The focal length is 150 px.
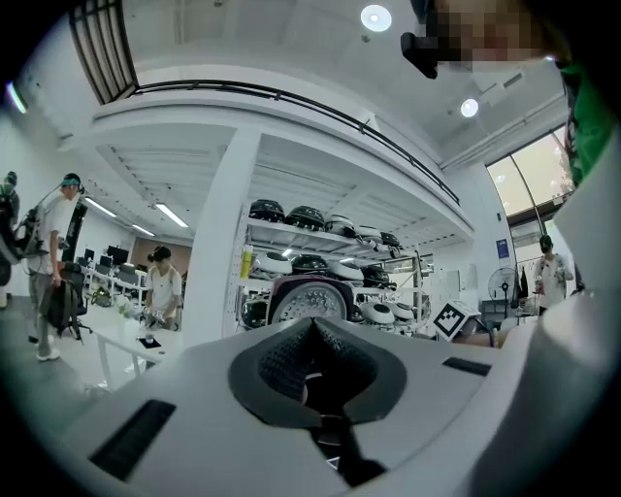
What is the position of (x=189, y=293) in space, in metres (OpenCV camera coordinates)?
(-0.681, 0.260, 0.687)

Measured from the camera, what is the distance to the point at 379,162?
153.1 cm

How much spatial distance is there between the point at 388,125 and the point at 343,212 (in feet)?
9.105

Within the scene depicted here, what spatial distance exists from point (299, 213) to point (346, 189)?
4.684 feet

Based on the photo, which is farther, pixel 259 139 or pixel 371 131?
pixel 371 131

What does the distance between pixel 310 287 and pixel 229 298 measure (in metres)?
0.730

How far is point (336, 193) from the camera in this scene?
7.647 feet

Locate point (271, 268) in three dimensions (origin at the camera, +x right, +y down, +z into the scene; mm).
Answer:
(-263, 141, 1009)

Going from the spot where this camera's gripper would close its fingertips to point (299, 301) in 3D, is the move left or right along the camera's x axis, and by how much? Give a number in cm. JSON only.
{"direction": "left", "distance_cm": 3.2}

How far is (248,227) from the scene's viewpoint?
112.3 centimetres

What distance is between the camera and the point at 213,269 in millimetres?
771

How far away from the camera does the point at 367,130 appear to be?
2011 mm

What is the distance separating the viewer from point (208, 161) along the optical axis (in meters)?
1.607

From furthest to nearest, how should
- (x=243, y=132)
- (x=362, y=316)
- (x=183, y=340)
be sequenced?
(x=362, y=316) > (x=243, y=132) > (x=183, y=340)

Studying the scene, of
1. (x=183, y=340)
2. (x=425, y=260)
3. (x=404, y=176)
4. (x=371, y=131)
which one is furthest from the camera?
(x=425, y=260)

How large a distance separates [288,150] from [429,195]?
2.223 meters

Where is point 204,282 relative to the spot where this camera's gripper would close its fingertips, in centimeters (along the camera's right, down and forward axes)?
(-61.3, 14.8, 62.7)

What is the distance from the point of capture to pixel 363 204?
2561 millimetres

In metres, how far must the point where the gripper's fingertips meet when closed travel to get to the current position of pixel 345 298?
0.346

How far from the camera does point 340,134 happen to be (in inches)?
51.05

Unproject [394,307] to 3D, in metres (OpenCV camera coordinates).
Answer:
(1.011, 0.696, 1.523)

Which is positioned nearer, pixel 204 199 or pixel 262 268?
pixel 262 268

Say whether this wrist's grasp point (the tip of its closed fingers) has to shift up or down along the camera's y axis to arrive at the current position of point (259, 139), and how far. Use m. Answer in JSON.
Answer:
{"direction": "up", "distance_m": 0.985}

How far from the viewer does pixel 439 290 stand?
3431 millimetres

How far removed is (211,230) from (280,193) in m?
1.843

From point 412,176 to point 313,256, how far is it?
1.859m

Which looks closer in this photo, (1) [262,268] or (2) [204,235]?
(2) [204,235]
